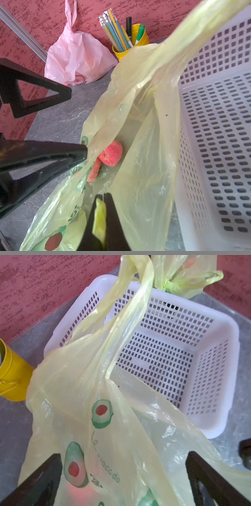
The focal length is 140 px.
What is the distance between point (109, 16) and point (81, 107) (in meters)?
0.287

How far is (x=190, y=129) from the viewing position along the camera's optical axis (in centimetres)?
33.0

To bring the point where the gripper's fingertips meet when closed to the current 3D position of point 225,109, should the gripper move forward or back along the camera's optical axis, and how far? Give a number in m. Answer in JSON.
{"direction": "forward", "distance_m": 0.225}

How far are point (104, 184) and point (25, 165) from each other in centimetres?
29.3

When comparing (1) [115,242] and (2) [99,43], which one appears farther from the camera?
(2) [99,43]

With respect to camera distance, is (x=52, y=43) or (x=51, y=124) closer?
(x=51, y=124)

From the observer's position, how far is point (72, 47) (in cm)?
45.0

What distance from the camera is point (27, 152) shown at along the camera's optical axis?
0.077 meters

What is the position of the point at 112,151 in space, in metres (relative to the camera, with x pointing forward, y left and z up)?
(0.335, 0.034, -0.058)

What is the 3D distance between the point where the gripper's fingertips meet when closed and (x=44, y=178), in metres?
0.048

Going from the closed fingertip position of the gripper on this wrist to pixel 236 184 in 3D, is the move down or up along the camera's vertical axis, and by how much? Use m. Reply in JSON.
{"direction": "down", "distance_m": 0.040}

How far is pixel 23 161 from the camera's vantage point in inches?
3.04

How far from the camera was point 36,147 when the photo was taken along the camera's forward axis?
8.3cm

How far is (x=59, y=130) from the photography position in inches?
20.23

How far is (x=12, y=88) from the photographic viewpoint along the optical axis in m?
0.137

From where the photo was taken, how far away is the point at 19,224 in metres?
0.399

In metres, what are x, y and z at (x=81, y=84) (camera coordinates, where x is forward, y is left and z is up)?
(0.582, 0.193, 0.166)

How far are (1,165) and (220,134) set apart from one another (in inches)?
13.37

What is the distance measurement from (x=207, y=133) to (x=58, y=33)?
2.150 feet

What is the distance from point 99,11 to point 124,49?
205mm

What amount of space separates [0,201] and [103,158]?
0.260 m

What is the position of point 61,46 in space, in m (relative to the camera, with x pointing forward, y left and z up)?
(0.480, 0.234, 0.271)

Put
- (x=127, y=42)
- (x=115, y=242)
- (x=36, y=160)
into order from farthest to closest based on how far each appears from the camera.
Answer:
(x=127, y=42)
(x=36, y=160)
(x=115, y=242)

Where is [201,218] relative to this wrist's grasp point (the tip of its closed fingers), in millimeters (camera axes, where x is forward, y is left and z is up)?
(121, -117, -69)

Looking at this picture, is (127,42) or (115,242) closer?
(115,242)

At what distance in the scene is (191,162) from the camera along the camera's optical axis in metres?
0.275

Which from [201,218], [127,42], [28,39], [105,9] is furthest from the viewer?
[28,39]
